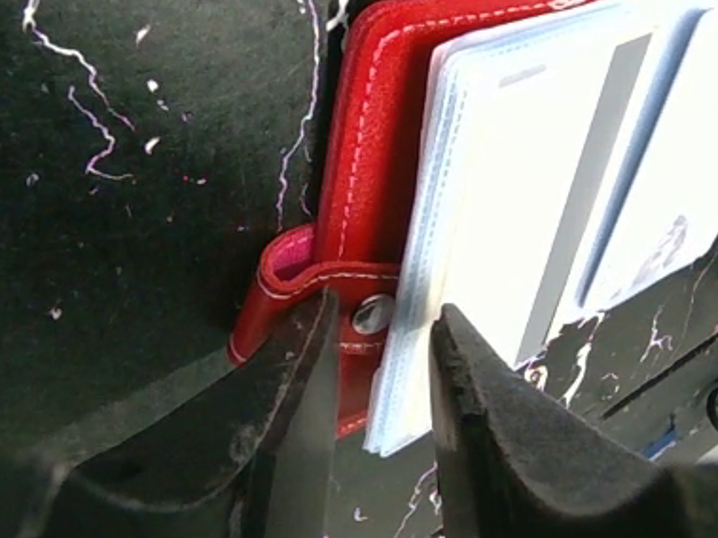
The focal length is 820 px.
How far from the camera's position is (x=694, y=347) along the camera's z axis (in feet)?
1.10

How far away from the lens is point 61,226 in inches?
4.42

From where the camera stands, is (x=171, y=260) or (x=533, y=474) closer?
(x=533, y=474)

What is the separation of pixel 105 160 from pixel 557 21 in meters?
0.08

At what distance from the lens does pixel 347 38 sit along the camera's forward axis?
121 millimetres

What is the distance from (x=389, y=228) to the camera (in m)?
0.15

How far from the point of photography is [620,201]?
18.8 cm

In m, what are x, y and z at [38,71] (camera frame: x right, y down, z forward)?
(-0.038, -0.024, 0.097)

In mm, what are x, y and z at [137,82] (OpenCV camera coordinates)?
(-29, -24, 105)

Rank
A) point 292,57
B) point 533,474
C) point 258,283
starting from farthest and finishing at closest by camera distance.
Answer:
point 258,283 > point 292,57 > point 533,474

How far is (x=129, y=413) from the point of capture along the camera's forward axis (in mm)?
145

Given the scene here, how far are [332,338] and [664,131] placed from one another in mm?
94

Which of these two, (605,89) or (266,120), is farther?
(605,89)

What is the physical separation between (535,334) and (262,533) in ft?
0.45

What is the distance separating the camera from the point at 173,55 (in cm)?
10.6

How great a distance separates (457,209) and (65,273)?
0.06 meters

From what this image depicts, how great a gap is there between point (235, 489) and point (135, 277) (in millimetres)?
64

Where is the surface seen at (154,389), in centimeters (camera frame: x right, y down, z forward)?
(-3.5, 2.1, 14.5)

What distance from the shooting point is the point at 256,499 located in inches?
2.97

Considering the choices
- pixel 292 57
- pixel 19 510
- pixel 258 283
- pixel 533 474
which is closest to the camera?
pixel 19 510

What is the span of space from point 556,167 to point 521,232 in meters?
0.01

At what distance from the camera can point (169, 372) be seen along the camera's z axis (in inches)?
5.71

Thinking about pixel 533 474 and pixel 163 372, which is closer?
pixel 533 474
